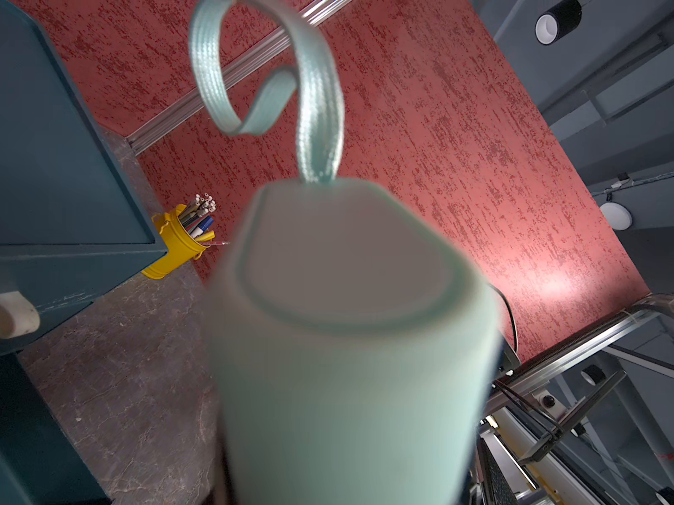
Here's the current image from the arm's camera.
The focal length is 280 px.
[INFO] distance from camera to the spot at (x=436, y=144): 0.736 metres
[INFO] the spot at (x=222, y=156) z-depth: 0.767 metres
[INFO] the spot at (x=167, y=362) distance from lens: 0.465 metres
